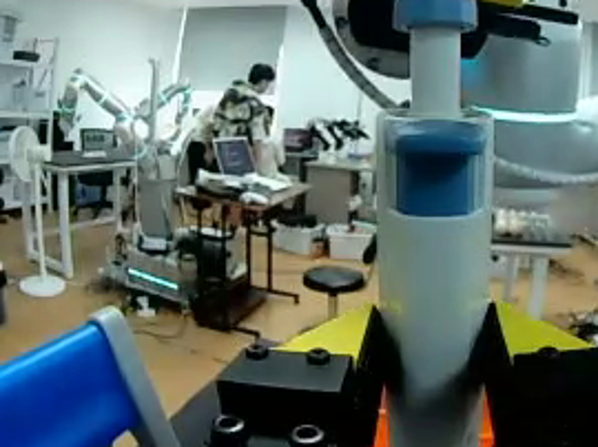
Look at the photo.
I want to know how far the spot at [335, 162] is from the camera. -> 13.9 ft
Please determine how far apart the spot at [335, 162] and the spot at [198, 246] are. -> 6.5 ft
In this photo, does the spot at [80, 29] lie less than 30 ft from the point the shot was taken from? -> Yes
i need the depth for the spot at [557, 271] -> 11.8 ft
